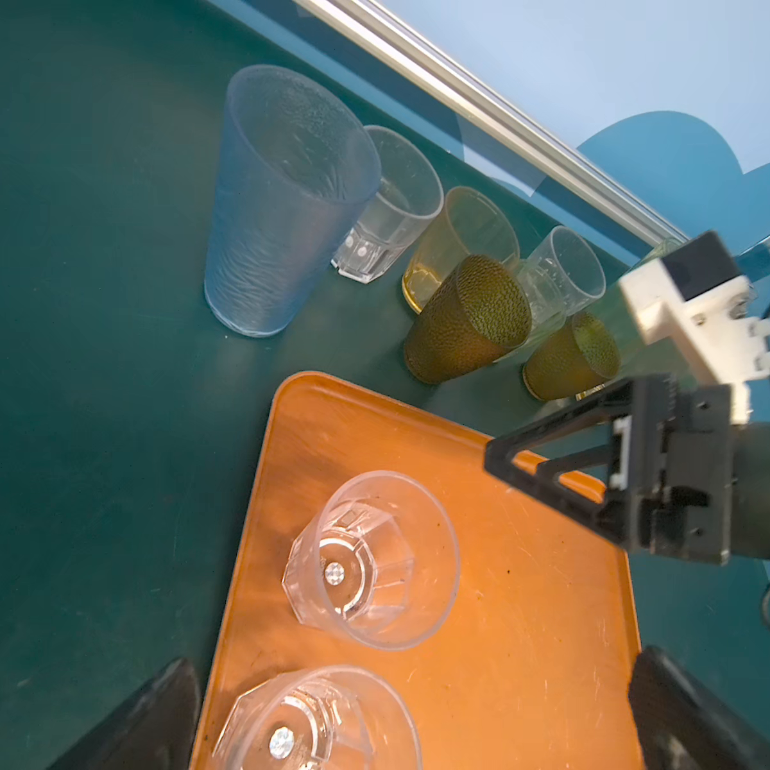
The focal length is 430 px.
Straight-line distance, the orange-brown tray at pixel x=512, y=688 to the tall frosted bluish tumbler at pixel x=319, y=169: 36.9 cm.
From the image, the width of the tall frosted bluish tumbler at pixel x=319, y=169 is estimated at 7.9 cm.
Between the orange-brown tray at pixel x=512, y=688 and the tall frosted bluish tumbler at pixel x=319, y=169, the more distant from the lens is the orange-brown tray.
